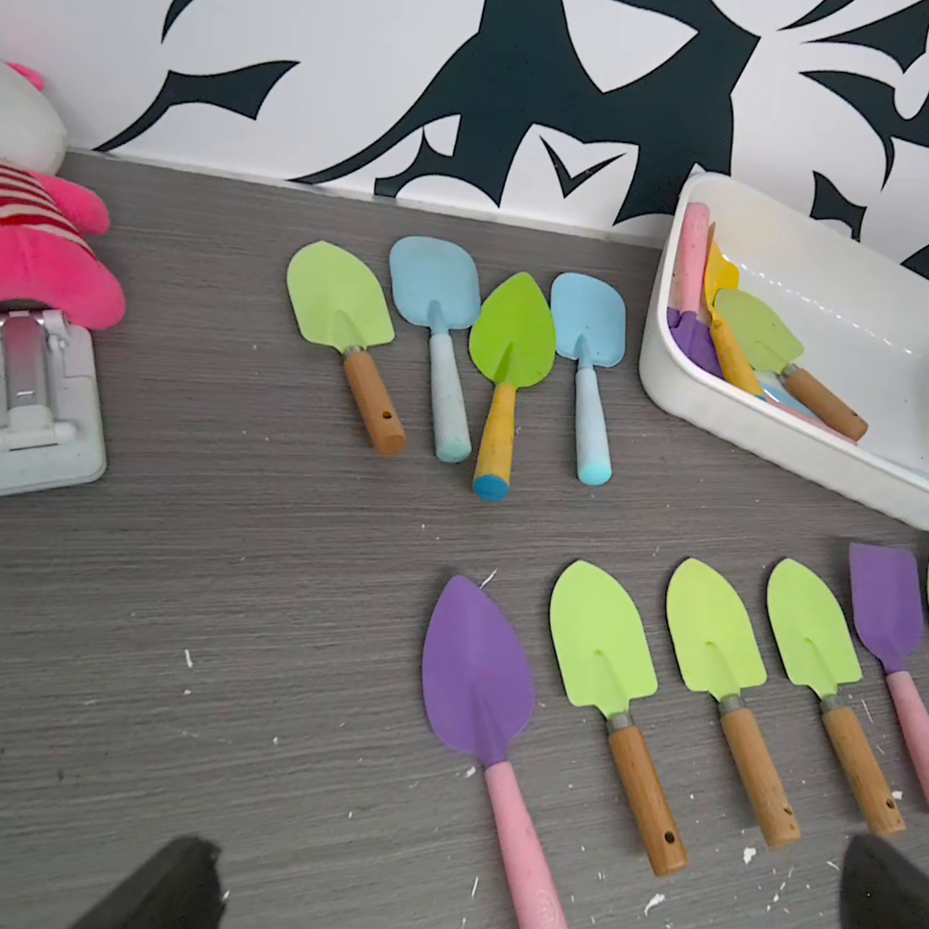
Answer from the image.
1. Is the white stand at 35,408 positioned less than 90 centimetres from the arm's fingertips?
yep
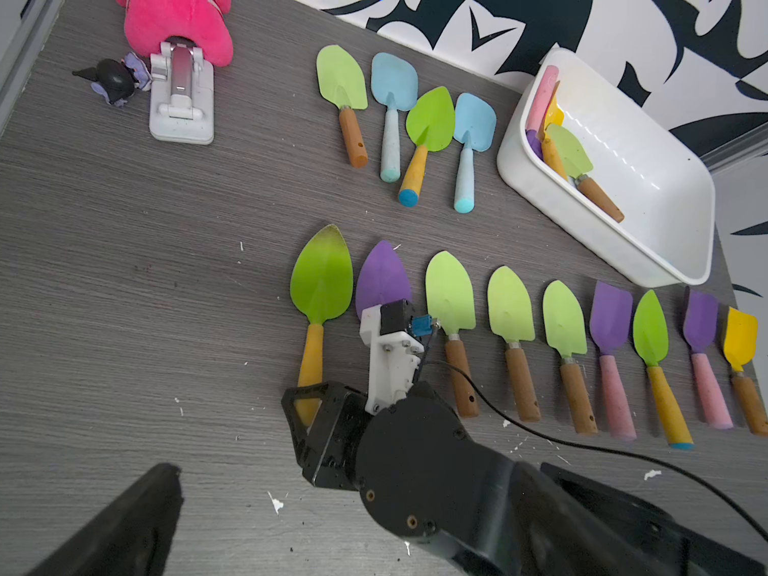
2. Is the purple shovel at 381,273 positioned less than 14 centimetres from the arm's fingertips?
nope
